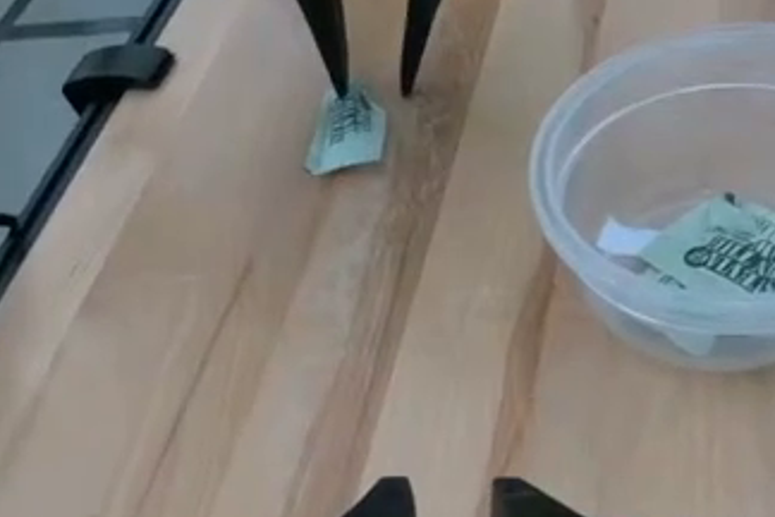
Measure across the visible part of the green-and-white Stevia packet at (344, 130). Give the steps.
Actual size ~ 3.1 cm
Edges: (316, 130), (386, 130)
Size in pixels = 386 - 316 = 70 px
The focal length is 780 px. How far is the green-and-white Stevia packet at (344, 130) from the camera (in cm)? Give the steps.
Distance from the camera = focal length * actual size / size in pixels = 780 * 3.1 / 70 = 34.5 cm
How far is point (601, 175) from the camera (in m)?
0.25
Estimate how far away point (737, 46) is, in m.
0.23
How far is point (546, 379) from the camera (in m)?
0.24
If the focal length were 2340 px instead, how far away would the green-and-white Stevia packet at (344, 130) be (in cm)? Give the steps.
Distance from the camera = focal length * actual size / size in pixels = 2340 * 3.1 / 70 = 103.6 cm
